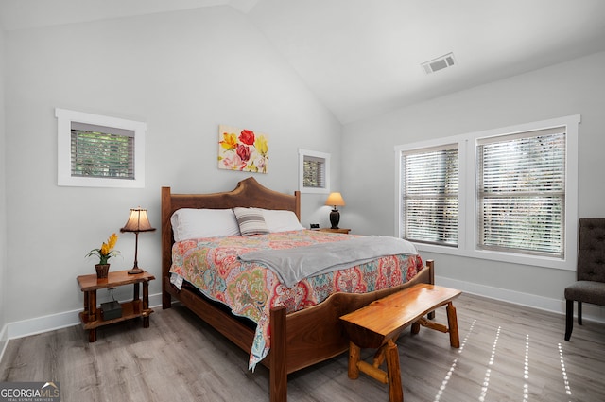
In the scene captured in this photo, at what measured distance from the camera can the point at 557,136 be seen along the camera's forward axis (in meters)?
3.24

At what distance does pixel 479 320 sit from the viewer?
9.62 feet

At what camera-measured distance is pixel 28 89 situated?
2.64m

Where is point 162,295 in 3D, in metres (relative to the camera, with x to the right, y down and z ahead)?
(-1.57, 1.05, 3.35)

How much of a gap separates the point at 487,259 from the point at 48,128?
16.0 ft

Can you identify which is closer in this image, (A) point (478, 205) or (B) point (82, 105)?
(B) point (82, 105)

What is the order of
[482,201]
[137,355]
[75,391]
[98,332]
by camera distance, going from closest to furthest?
[75,391] < [137,355] < [98,332] < [482,201]

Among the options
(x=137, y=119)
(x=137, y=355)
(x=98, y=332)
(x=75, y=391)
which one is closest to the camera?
(x=75, y=391)

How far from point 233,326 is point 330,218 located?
3.15m

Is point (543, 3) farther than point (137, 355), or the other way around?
point (543, 3)

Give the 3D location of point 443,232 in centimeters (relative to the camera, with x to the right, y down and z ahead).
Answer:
(198, 44, 421)

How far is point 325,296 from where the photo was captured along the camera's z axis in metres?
1.95

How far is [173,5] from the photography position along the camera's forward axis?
132 inches

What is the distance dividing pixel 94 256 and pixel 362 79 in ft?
13.1

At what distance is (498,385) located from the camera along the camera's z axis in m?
1.88

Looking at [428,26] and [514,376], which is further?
[428,26]

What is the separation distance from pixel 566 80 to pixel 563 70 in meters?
0.12

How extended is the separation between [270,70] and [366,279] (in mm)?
3472

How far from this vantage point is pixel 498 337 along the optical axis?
2.56 metres

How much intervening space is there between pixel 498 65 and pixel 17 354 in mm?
5237

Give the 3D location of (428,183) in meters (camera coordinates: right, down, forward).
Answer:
(1.83, -0.25, 4.36)

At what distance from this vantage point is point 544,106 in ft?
10.7

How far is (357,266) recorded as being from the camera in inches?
86.4
